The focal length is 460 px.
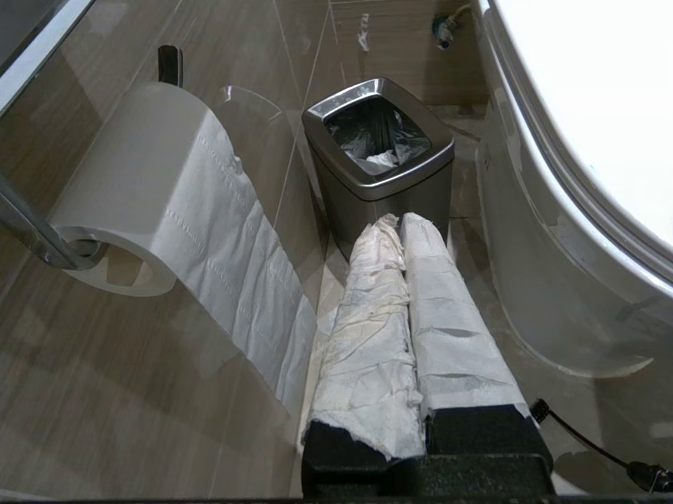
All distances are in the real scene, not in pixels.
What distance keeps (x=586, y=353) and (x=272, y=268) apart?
52.2cm

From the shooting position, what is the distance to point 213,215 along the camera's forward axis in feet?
0.865

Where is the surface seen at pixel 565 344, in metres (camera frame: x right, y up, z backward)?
(0.344, -0.139, -0.661)

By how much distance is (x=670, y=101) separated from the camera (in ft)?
1.317

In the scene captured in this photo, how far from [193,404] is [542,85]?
1.549ft

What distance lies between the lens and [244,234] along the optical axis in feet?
1.005

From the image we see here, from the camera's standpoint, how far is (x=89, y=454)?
0.302m

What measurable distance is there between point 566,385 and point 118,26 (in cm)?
76.8

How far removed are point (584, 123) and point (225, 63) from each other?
1.195 feet

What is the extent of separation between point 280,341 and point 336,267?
0.569 meters

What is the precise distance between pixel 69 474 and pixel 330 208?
60.5 centimetres

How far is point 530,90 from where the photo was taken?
1.557 ft

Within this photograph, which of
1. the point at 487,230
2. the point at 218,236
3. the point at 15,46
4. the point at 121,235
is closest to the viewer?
the point at 15,46

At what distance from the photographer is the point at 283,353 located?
0.408m

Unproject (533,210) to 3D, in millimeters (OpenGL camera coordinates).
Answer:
(219, 46, -492)

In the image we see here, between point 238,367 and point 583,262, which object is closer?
point 583,262

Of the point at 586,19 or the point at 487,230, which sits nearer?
the point at 586,19

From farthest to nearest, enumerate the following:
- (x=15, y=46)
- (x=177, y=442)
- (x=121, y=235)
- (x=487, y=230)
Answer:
(x=487, y=230)
(x=177, y=442)
(x=121, y=235)
(x=15, y=46)

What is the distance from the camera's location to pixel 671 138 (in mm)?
383

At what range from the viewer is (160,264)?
227 mm

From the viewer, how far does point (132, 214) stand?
21.7cm

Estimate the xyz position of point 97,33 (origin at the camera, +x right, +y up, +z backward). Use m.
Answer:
(-0.155, 0.142, -0.300)

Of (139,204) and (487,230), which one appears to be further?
(487,230)
